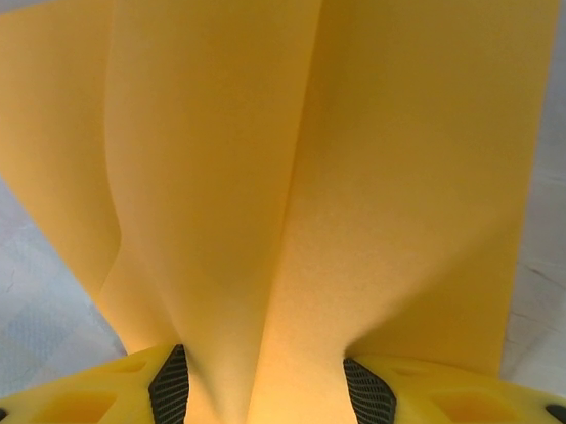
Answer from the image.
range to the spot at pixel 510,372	70 mm.
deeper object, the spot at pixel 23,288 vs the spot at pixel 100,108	The spot at pixel 23,288.
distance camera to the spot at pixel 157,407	70 mm.
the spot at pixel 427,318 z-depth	67 mm.
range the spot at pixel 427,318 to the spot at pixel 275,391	46 mm.
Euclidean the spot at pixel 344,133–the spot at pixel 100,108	37 mm.
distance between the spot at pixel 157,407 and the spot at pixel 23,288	59 mm.
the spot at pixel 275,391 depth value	96 mm.
